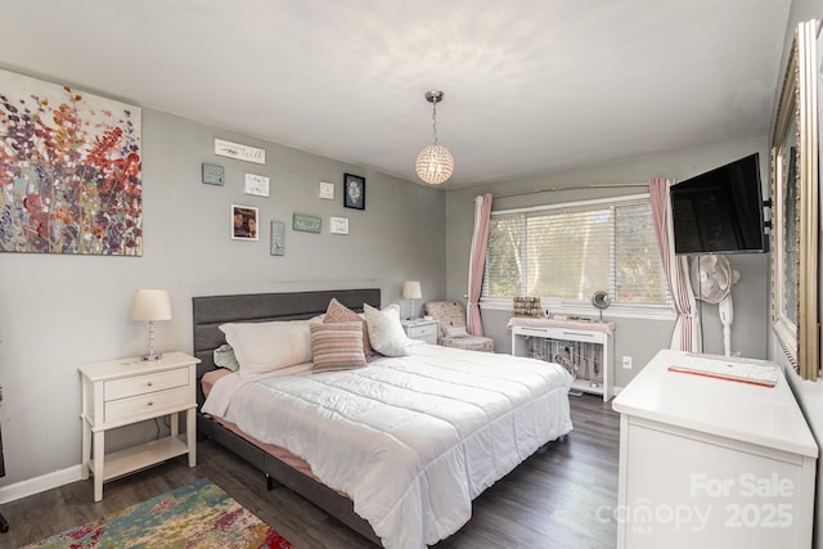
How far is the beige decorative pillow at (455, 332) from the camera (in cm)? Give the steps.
Endpoints: (443, 331), (467, 331)
Real size ~ 31.6 cm
Size in the image = 467 - 443 = 24 px
Focal length ~ 380 px
Depth = focal length * real size / size in the image = 380 * 31.6 / 24 = 500.3 cm
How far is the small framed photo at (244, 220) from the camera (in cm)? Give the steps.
Endpoints: (245, 205), (245, 240)
Real size ~ 31.1 cm
Size in the image = 240 - 205 = 35 px
Depth = focal length * real size / size in the image = 380 * 31.1 / 35 = 337.7 cm
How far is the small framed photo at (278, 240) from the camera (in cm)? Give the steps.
Endpoints: (277, 220), (277, 256)
Real size ~ 34.6 cm
Size in the image = 256 - 220 = 36 px
Depth = focal length * real size / size in the image = 380 * 34.6 / 36 = 365.2 cm
